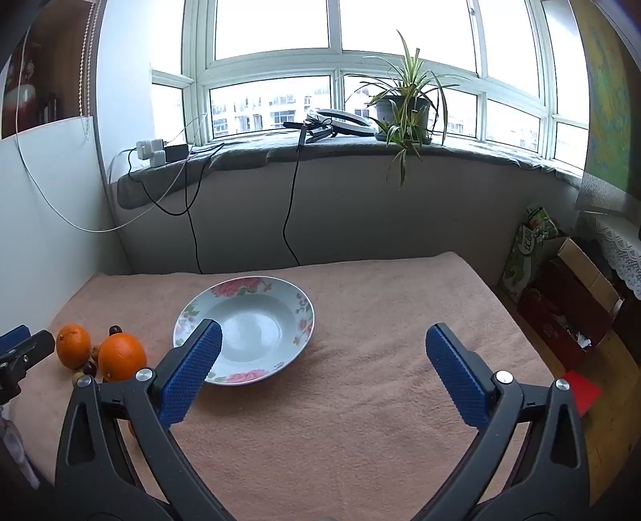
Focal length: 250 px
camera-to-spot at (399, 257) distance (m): 0.608
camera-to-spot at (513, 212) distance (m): 0.571
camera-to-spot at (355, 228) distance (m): 0.557
